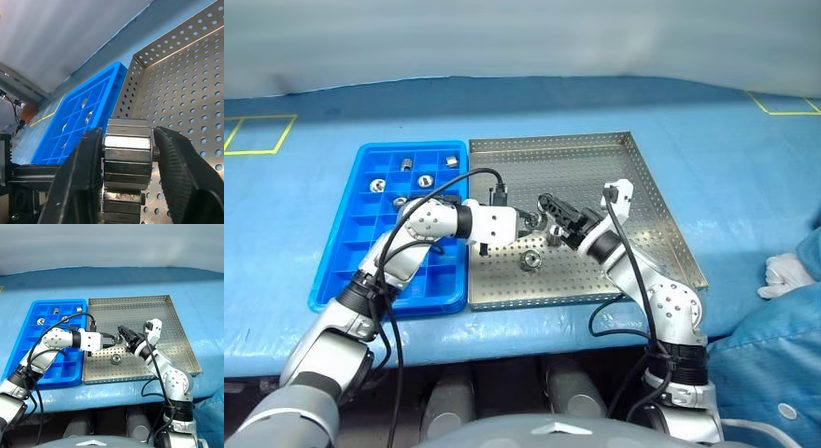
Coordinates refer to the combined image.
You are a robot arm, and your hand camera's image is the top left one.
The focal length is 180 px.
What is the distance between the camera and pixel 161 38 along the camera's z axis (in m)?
0.340

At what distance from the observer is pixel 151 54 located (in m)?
0.368

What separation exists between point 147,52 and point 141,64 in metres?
0.029

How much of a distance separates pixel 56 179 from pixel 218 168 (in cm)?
17.8

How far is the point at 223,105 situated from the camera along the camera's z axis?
218 mm

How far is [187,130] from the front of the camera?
0.235 metres

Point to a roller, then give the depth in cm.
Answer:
(127, 156), 8.8 cm

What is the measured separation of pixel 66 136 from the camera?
17.84 inches

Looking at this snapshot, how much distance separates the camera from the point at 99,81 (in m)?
0.442

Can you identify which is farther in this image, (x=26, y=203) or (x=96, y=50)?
(x=96, y=50)

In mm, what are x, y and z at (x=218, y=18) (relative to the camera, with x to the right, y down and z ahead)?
(163, -145, 287)

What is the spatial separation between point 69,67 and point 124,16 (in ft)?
1.377

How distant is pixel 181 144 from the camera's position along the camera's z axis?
77 millimetres

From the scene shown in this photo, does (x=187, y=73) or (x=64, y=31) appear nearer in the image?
(x=187, y=73)

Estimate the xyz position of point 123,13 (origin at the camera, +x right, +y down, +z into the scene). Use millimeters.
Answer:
(37, -334, 626)

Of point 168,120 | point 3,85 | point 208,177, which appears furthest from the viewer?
point 3,85

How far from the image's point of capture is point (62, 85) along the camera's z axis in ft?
3.254

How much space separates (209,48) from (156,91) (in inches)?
4.01
